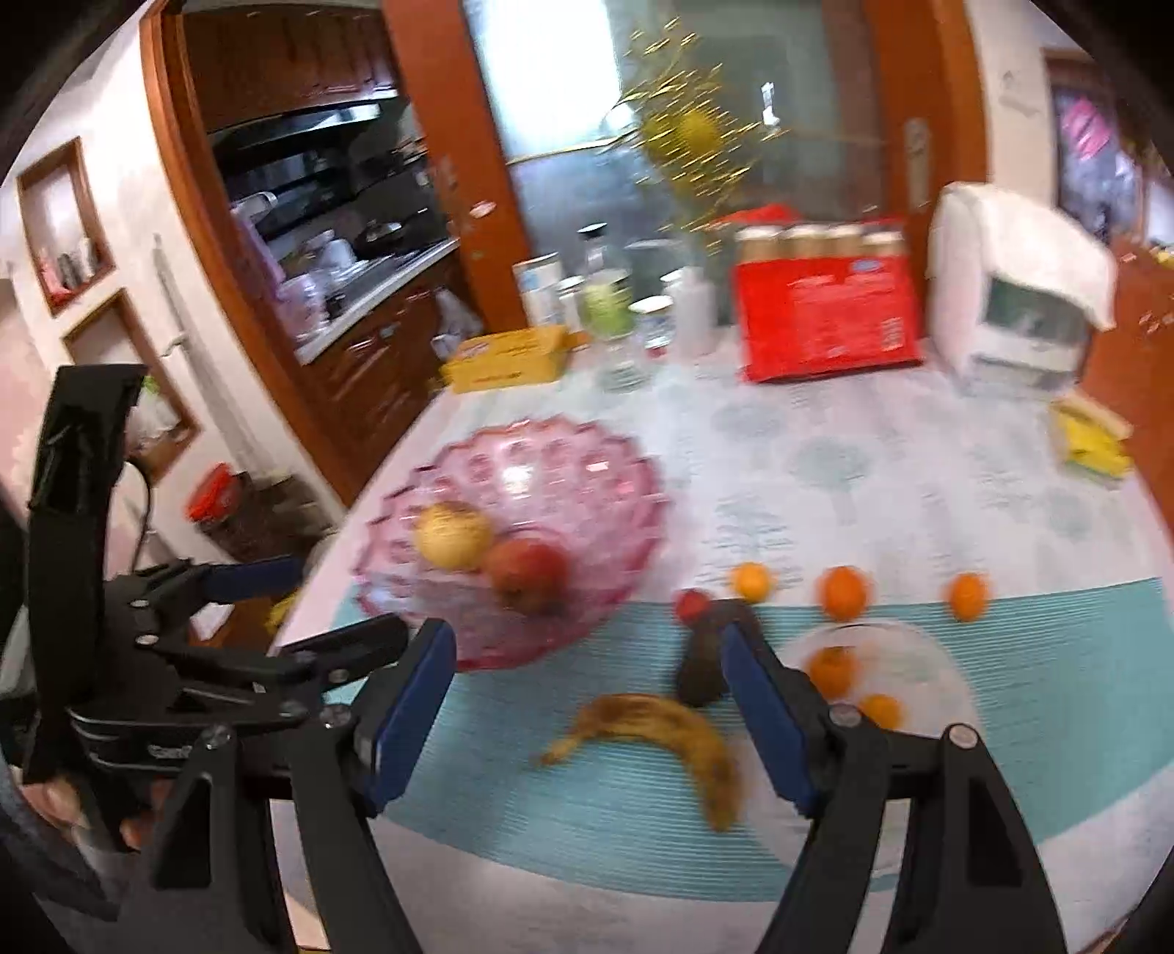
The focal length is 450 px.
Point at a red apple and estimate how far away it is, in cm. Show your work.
Pixel: (527, 571)
Opposite edges: (483, 560), (566, 588)
Span in pixels = √((566 - 483)² + (588 - 560)²) = 88 px
True span ≈ 6.9 cm
Depth = focal length × true span / span in pixels = 450 × 6.9 / 88 = 35.3 cm
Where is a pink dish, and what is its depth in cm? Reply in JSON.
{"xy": [572, 485], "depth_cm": 44.5}
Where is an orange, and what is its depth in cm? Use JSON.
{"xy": [841, 588], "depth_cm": 29.7}
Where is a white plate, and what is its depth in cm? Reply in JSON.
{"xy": [902, 660], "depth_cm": 27.4}
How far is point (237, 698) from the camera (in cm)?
8.2
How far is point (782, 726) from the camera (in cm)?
7.2
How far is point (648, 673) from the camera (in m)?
0.324
